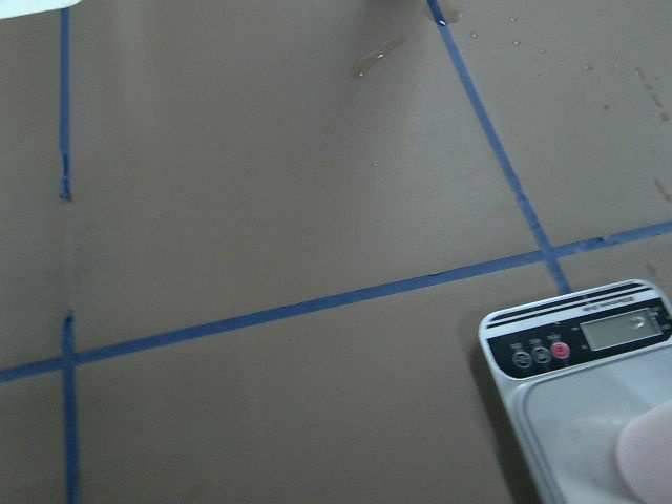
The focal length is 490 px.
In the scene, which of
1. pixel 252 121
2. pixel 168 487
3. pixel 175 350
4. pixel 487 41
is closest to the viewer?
pixel 168 487

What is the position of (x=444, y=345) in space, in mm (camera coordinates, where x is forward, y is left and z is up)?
(382, -84, -71)

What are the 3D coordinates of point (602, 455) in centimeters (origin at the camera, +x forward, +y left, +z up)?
(31.9, -17.4, -13.1)

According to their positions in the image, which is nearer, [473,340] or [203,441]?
[203,441]

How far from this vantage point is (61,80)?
497mm

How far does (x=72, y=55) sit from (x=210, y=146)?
196mm

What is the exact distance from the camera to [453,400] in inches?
14.39

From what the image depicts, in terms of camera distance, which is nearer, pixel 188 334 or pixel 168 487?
pixel 168 487

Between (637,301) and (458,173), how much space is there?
0.581 feet

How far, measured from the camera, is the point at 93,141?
18.36 inches

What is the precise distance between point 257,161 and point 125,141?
0.131 metres

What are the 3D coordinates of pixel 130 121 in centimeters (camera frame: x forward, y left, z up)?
(47.5, 20.0, 13.0)

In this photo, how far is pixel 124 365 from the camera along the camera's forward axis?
1.254ft

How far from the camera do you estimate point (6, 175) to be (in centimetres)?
45.3

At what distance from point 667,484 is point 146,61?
0.561 meters

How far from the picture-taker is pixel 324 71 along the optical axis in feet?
1.617

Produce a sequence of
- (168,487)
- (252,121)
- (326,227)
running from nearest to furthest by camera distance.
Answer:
(168,487) < (326,227) < (252,121)

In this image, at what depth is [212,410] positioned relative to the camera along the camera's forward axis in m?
0.368

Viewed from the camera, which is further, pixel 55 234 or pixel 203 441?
pixel 55 234

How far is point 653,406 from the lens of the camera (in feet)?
1.074

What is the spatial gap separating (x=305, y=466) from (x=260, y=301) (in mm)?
130

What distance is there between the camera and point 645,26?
50.8 centimetres

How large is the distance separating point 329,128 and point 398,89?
82 mm
